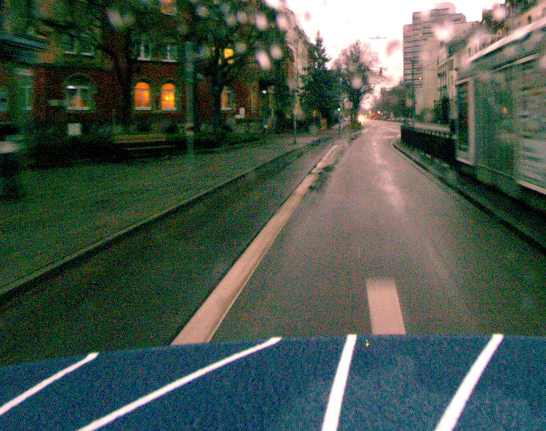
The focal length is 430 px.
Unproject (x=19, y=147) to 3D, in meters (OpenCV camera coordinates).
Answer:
(-4.56, -1.34, 8.87)

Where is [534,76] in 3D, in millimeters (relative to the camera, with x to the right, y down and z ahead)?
(3465, -1769, 4990)

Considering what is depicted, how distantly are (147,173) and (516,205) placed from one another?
388 inches

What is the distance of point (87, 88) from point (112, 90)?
1.64m

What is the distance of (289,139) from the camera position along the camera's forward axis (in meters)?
31.2

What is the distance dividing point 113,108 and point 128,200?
28.0 meters

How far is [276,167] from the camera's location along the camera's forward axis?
597 inches

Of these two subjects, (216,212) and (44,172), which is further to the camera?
(44,172)

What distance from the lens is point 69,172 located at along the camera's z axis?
13.1 metres

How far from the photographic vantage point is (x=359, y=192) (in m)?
9.51

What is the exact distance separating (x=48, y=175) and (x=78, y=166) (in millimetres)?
1269

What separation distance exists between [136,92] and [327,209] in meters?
31.1

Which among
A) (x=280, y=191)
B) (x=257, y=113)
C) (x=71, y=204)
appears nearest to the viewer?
(x=71, y=204)

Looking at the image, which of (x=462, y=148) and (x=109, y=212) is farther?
(x=462, y=148)

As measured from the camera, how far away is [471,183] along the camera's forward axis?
8959mm

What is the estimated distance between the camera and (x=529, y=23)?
45967 mm

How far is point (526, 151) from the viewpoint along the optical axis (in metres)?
5.48

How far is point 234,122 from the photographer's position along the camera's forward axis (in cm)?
3854

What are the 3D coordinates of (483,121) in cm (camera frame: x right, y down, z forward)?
(407, -175, 767)

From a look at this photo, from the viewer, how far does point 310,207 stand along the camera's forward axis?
27.1 ft

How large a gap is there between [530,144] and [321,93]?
49780 millimetres

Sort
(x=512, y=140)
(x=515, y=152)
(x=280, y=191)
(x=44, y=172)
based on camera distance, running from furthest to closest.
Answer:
(x=44, y=172) > (x=280, y=191) > (x=512, y=140) > (x=515, y=152)

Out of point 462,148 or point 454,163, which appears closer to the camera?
point 462,148
